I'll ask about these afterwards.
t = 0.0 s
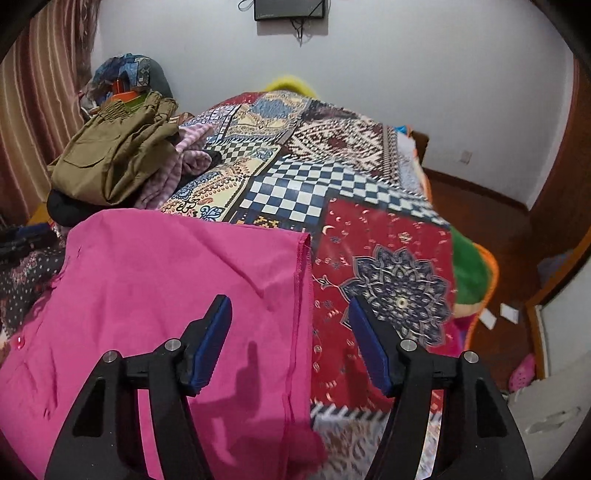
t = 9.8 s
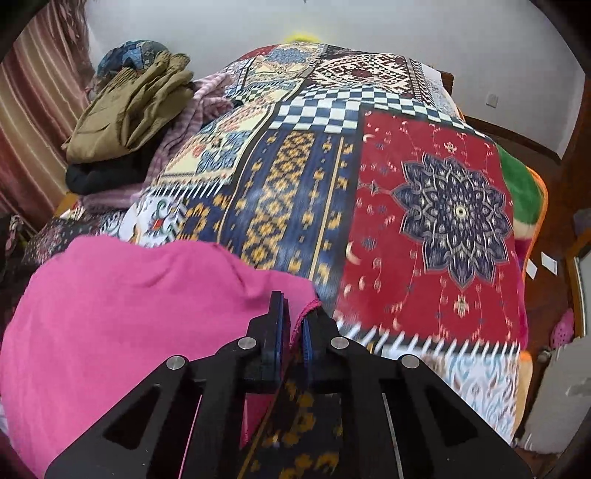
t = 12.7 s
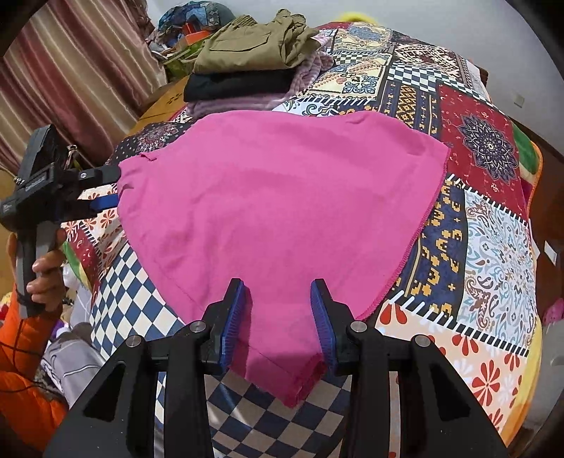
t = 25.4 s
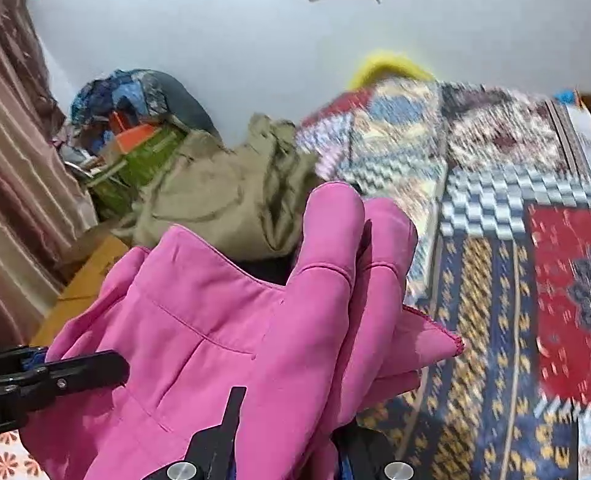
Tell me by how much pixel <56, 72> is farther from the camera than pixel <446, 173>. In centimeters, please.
139.6
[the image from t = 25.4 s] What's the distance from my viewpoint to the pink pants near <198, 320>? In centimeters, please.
18.6
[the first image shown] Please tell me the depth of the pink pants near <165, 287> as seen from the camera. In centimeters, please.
18.2
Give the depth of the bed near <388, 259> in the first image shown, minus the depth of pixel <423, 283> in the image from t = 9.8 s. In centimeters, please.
10.2
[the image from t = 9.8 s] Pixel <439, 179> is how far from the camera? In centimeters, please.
15.7
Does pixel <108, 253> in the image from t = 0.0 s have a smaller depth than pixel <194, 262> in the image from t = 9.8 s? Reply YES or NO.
NO.
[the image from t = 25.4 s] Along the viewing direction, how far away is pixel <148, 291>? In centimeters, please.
19.7
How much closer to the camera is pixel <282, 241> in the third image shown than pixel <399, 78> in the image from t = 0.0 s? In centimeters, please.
83.9
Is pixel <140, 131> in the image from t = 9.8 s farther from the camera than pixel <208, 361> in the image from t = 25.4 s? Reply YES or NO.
YES.
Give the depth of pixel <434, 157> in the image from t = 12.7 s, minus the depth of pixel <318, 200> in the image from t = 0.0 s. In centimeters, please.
-11.5
